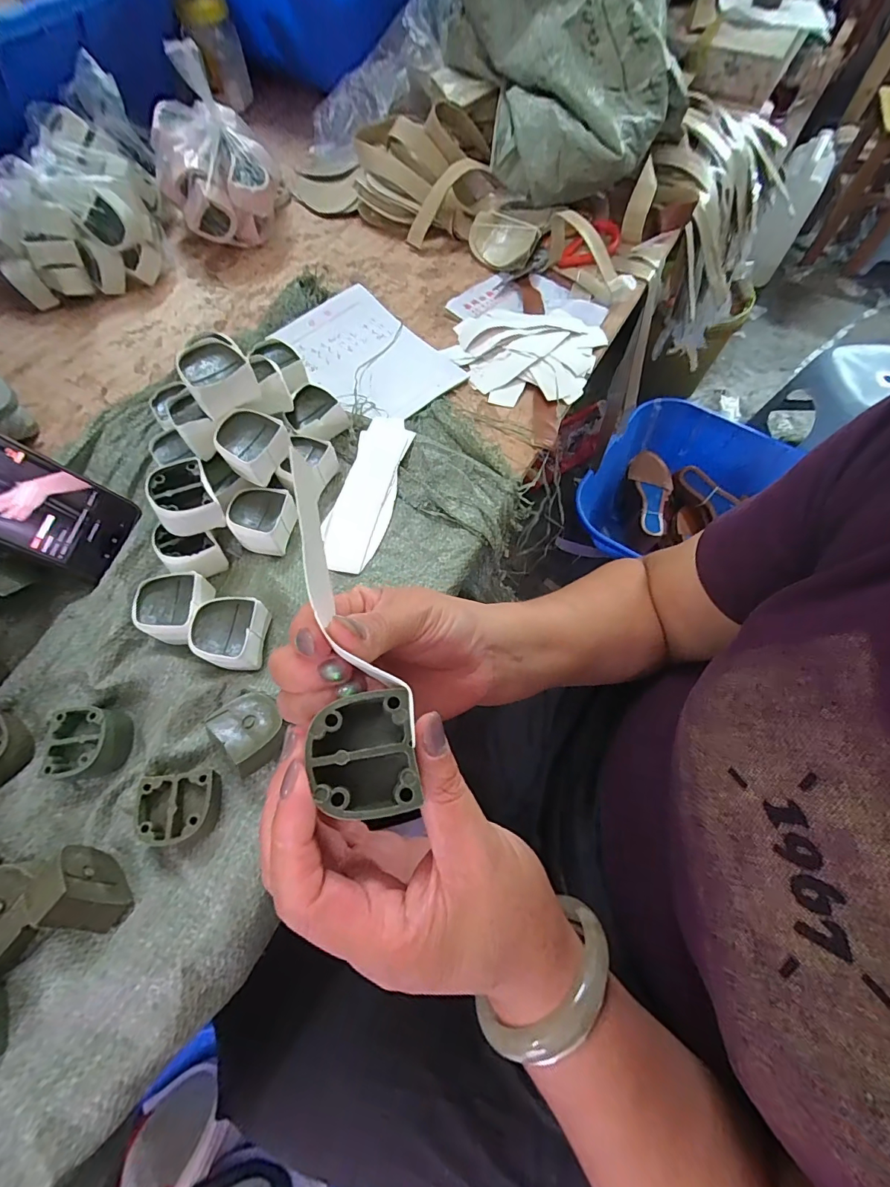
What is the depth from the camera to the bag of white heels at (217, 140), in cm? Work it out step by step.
Opposite edges: (164, 46), (275, 214)
True size parallel to the image plane ≈ 22.8 cm
Size in the image = sqrt((275 - 164)^2 + (214 - 46)^2) = 201 px
Focal length ≈ 450 px
Distance = focal length * true size / size in the image = 450 * 22.8 / 201 = 51.0 cm
